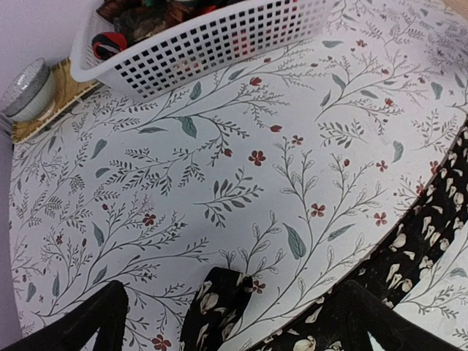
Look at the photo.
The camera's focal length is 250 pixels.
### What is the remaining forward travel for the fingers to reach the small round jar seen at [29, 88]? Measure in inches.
9.4 in

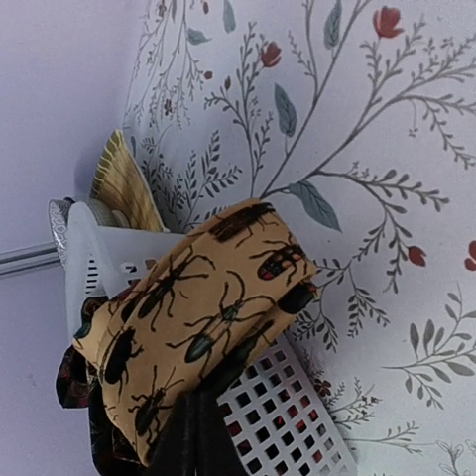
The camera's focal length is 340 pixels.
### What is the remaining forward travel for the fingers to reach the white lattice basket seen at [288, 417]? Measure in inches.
1.4 in

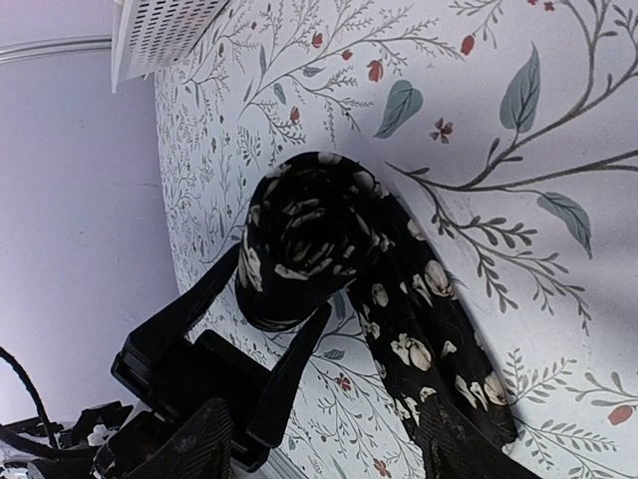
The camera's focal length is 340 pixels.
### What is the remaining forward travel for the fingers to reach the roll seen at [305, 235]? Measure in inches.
3.2 in

